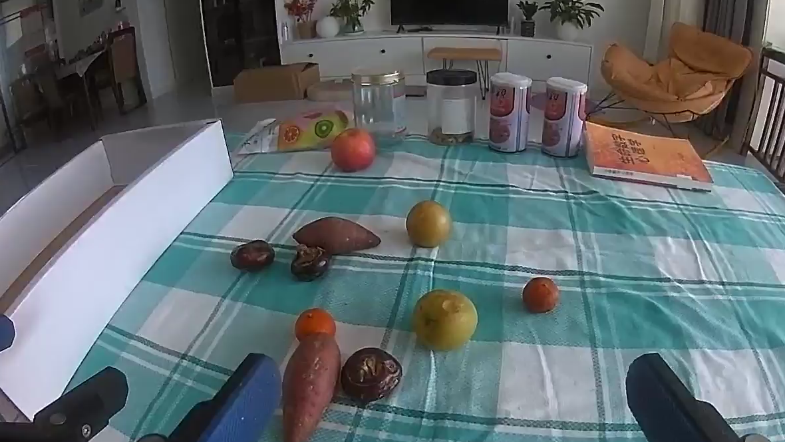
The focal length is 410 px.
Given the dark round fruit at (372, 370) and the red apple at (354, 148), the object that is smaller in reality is the dark round fruit.
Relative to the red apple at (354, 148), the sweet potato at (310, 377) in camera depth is closer.
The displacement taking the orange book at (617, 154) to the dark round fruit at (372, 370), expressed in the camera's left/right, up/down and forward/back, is 0.315 m to the left, 0.226 m down and 0.317 m back.
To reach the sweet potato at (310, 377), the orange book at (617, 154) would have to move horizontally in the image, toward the left.
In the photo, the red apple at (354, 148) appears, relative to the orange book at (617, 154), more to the left.
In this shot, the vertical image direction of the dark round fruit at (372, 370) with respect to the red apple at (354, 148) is down.
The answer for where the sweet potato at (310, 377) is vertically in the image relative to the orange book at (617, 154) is down.
